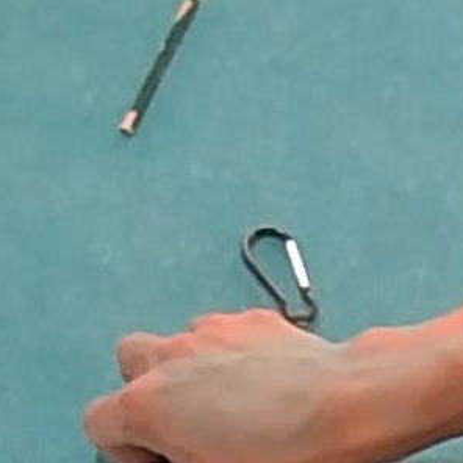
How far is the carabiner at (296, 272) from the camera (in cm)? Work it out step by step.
Opposite edges: (248, 232), (316, 322)
Real span ≈ 5.8 cm
Span in pixels = √((316 − 248)² + (322 − 232)²) = 113 px
Focal length ≈ 1100 px
Depth = focal length × real span / span in pixels = 1100 × 5.8 / 113 = 56.5 cm
